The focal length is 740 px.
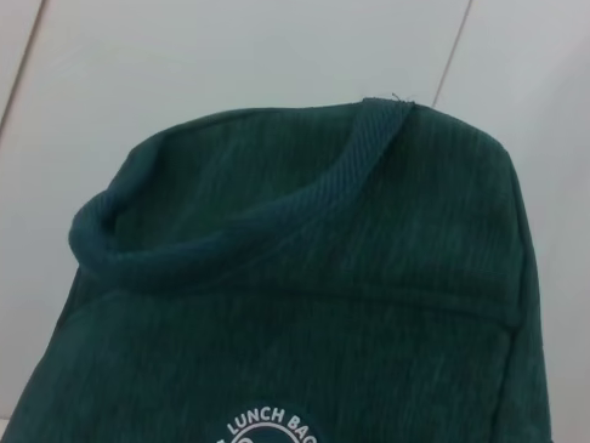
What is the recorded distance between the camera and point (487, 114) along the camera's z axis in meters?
0.737

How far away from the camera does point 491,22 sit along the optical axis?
2.316 ft

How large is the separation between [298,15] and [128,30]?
0.462 feet

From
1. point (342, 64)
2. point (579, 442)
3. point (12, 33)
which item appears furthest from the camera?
point (579, 442)

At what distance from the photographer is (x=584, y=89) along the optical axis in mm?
862

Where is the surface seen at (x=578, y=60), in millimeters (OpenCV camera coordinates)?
(309, -176, 838)

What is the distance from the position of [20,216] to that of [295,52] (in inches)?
9.12

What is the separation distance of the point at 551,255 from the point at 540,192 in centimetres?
10.0

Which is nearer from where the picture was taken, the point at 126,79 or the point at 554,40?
the point at 126,79

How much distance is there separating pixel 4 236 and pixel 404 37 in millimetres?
365

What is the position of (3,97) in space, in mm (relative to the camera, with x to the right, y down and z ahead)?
(-160, -68, 406)

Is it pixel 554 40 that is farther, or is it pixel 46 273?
pixel 554 40

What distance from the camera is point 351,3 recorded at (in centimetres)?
57.3

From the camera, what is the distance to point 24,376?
1.495 feet

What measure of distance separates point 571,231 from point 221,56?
589 millimetres

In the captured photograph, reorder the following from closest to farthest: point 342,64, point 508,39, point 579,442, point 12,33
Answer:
point 12,33
point 342,64
point 508,39
point 579,442

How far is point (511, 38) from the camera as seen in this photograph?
73.7 centimetres

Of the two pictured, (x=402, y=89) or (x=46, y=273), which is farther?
(x=402, y=89)

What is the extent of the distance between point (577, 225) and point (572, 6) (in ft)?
0.888

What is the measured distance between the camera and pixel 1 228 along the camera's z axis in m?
0.422

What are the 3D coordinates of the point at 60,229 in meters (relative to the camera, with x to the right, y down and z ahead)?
(-0.143, 0.005, 0.447)

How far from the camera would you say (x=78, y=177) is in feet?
1.466

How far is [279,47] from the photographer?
53.3 cm
